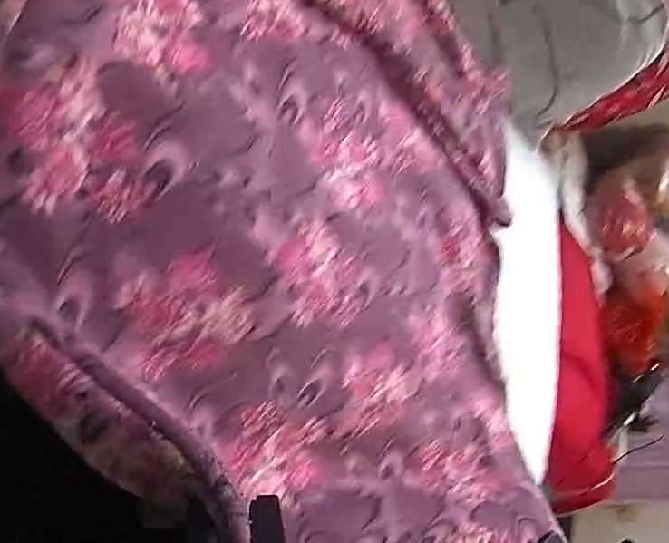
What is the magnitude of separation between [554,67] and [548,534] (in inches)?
20.88

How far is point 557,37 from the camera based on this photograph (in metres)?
0.582

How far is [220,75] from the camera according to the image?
0.227 m

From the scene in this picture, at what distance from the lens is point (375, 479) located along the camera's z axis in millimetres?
285

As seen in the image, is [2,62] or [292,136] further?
[292,136]

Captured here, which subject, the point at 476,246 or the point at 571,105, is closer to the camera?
the point at 476,246

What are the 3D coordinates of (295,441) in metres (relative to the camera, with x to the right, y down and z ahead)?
(-0.017, 0.079, 0.253)

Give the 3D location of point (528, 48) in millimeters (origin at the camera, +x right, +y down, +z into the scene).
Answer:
(230, -265, 593)

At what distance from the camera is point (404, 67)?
0.367 meters

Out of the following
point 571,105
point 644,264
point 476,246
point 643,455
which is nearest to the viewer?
point 476,246

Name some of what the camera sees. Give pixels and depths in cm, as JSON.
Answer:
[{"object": "purple floral garment", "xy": [243, 209], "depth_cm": 22.9}]

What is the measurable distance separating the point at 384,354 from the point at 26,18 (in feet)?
0.811

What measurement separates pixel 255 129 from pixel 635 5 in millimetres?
580

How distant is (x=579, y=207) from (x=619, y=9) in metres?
0.550

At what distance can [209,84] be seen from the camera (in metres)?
0.220

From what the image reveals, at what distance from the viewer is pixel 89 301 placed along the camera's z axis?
177 millimetres

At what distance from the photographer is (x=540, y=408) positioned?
0.615m

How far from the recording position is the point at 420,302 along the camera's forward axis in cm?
35.7
